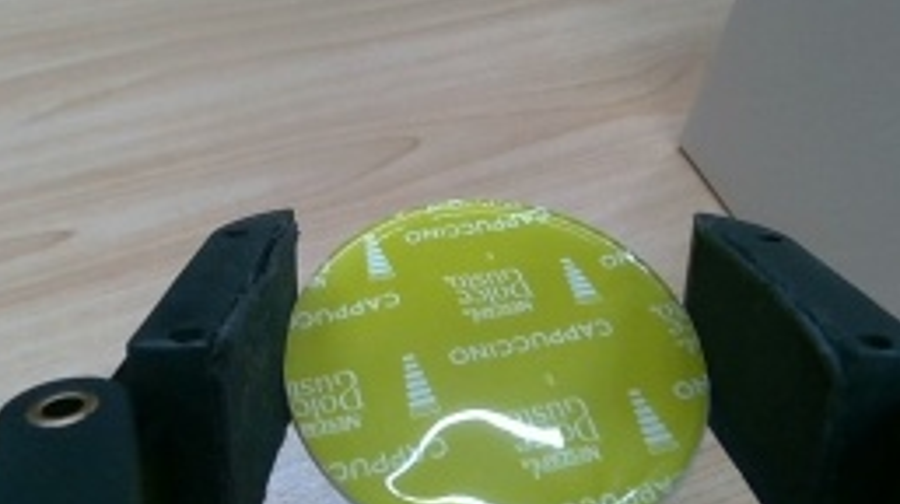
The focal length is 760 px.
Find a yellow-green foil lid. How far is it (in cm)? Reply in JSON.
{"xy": [495, 369], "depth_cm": 8.6}
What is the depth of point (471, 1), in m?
0.268
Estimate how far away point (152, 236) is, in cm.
20.0
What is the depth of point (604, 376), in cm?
8.6
